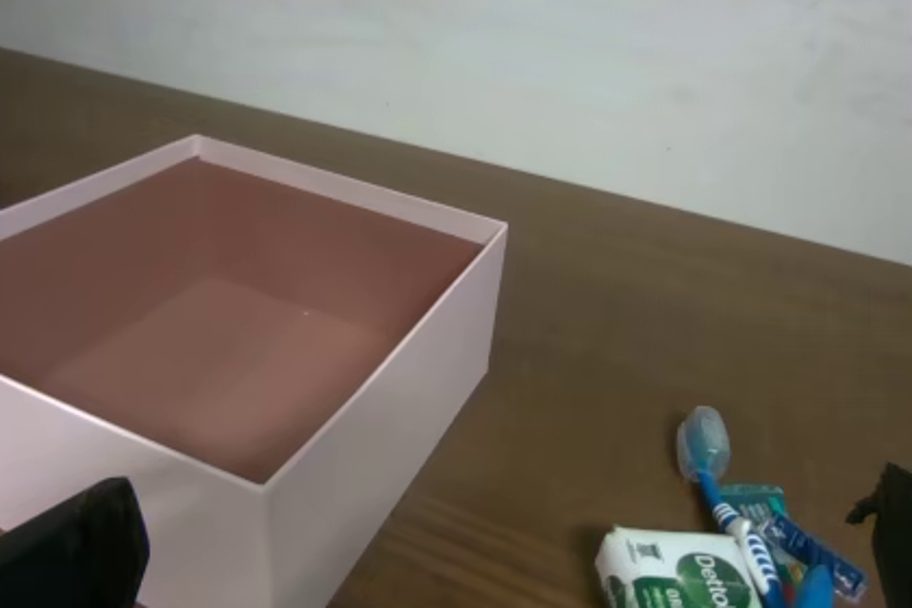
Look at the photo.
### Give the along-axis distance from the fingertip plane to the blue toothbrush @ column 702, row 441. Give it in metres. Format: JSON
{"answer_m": 0.194}

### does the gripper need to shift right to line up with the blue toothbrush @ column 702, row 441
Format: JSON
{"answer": true}

